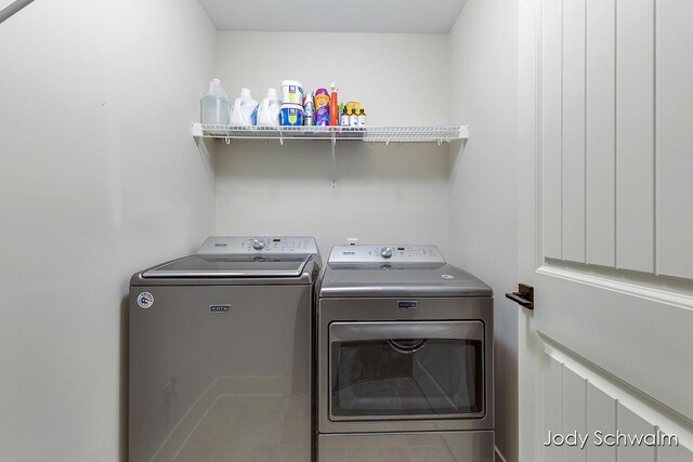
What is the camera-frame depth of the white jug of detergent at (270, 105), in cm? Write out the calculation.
Edges: (270, 87), (268, 127)
Real size parallel to the image plane ≈ 23.4 cm
Size in the image = sqrt((270 - 268)^2 + (127 - 87)^2) = 40 px
Focal length ≈ 330 px
Distance = focal length * real size / size in the image = 330 * 23.4 / 40 = 193.0 cm
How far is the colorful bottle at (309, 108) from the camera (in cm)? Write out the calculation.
Edges: (308, 91), (309, 126)
Real size parallel to the image plane ≈ 21.0 cm
Size in the image = sqrt((309 - 308)^2 + (126 - 91)^2) = 35 px
Distance = focal length * real size / size in the image = 330 * 21.0 / 35 = 198.0 cm
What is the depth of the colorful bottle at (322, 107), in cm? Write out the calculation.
Edges: (321, 87), (321, 126)
Real size parallel to the image plane ≈ 23.3 cm
Size in the image = 126 - 87 = 39 px
Distance = focal length * real size / size in the image = 330 * 23.3 / 39 = 197.2 cm
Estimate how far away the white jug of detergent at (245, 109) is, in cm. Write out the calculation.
Edges: (244, 87), (244, 126)
Real size parallel to the image plane ≈ 23.7 cm
Size in the image = 126 - 87 = 39 px
Distance = focal length * real size / size in the image = 330 * 23.7 / 39 = 200.5 cm
